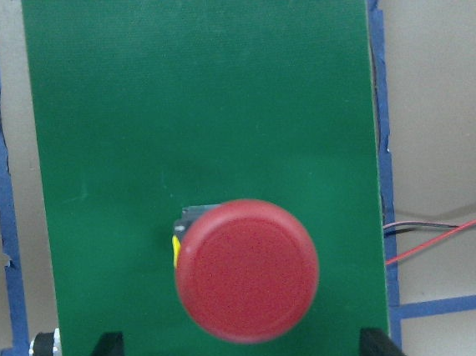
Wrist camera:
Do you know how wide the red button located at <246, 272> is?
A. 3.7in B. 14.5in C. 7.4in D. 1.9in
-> D. 1.9in
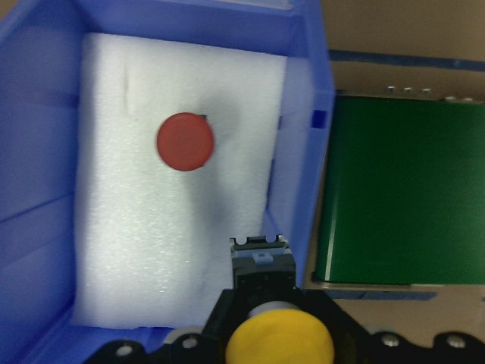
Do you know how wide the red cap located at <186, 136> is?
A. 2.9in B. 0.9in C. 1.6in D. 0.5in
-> C. 1.6in
